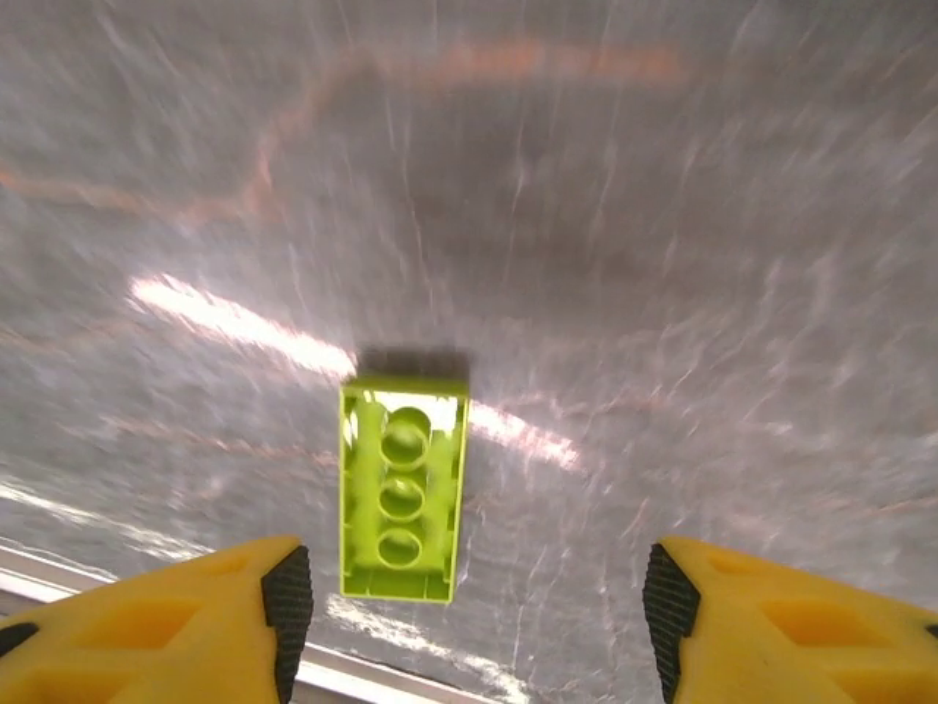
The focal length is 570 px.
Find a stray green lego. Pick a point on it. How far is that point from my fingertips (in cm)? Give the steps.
Where the fingertips would meet: at (477, 562), depth ≈ 9.3 cm
Stray green lego: at (402, 489), depth ≈ 15.3 cm
Ahead = object depth - fingertip depth = 15.3 - 9.3 = 6.0 cm
Right of the fingertips ≈ -2.0 cm
Down from the fingertips ≈ 0.3 cm
Distance = sqrt(ahead^2 + right^2 + down^2) = sqrt(6.0^2 + (-2.0)^2 + 0.3^2) = 6.3 cm
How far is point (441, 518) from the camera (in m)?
0.157
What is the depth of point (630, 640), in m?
0.182
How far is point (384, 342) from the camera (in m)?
0.149
